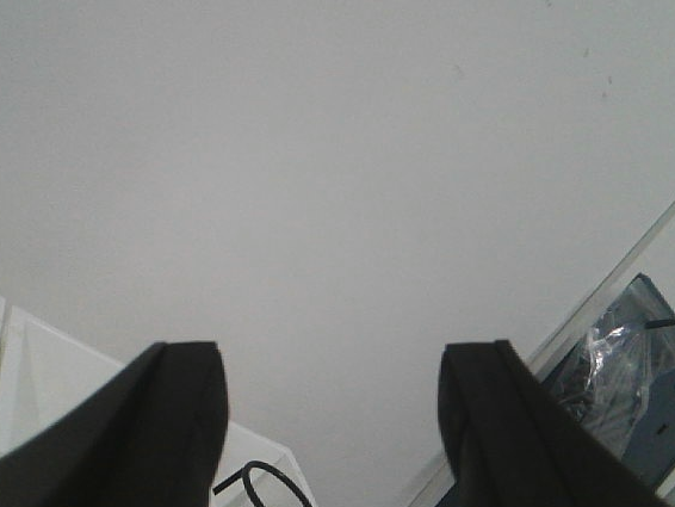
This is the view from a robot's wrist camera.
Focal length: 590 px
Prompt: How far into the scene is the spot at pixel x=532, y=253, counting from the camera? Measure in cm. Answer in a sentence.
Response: The z-distance from the camera to the spot at pixel x=532, y=253 is 75.4 cm.

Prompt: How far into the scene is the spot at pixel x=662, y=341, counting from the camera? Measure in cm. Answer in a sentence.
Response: The z-distance from the camera to the spot at pixel x=662, y=341 is 85.1 cm.

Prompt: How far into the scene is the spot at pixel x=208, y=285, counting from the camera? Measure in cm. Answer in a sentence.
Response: The z-distance from the camera to the spot at pixel x=208, y=285 is 58.5 cm.

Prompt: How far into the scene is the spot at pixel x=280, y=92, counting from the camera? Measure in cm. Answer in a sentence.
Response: The z-distance from the camera to the spot at pixel x=280, y=92 is 54.3 cm.

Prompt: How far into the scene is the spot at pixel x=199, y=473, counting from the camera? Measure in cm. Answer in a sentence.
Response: The z-distance from the camera to the spot at pixel x=199, y=473 is 9.5 cm.

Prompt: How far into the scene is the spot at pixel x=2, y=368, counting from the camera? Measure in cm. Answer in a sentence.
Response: The z-distance from the camera to the spot at pixel x=2, y=368 is 38.6 cm.

